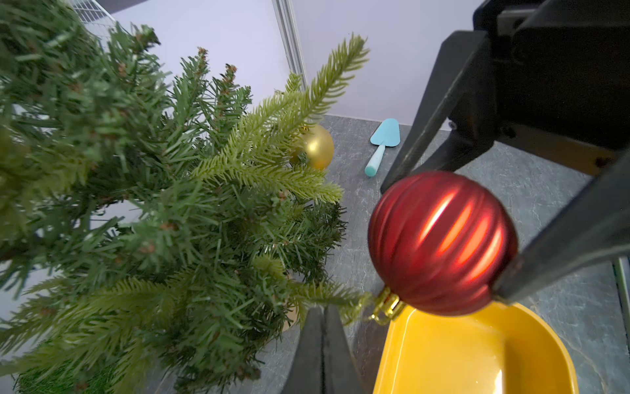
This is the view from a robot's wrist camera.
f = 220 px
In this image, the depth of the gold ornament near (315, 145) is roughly 10in.
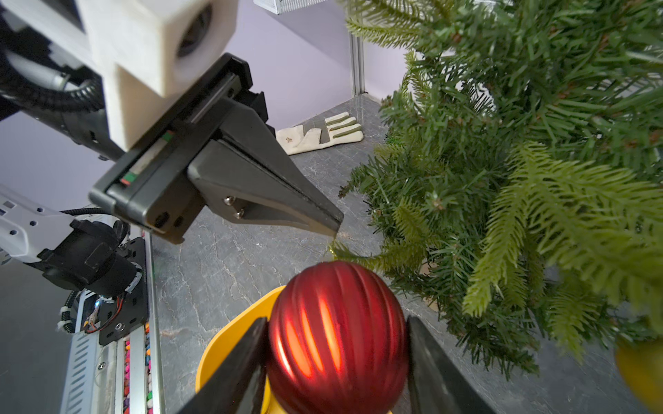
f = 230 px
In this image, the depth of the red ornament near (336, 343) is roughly 3in.
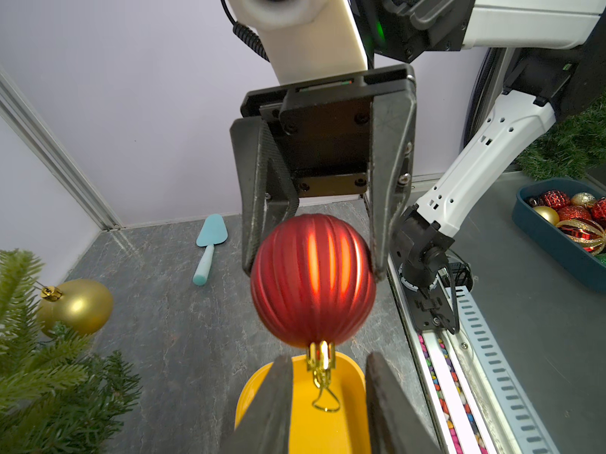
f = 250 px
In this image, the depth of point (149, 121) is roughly 24in.
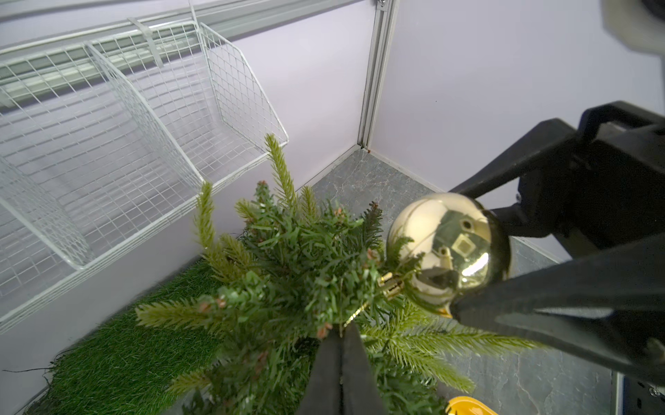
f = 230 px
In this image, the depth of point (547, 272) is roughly 3in.
